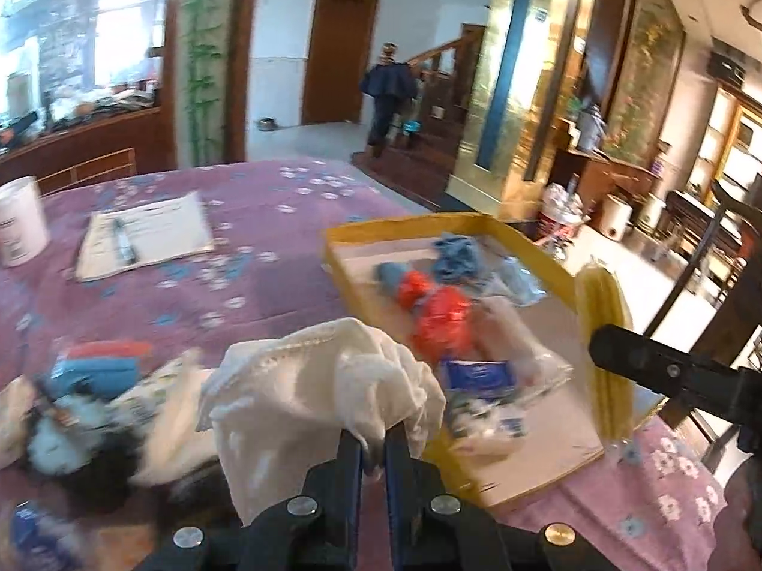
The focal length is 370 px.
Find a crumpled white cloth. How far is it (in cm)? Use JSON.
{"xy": [314, 388], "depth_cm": 11.8}
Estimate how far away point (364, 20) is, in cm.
353.4
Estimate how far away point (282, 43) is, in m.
3.264
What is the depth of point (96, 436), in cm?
15.2
